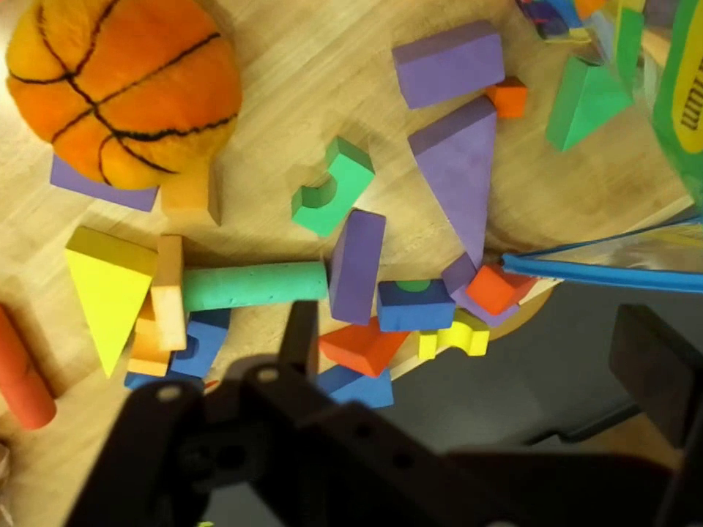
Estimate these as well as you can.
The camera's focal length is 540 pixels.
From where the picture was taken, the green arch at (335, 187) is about 0.446 metres away.
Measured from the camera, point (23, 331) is 0.550 metres away.
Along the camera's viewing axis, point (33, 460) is 0.685 metres out.
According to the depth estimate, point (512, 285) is 0.517 metres from the camera.
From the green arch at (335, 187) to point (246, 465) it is 0.348 metres.
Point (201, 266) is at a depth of 0.522 metres.
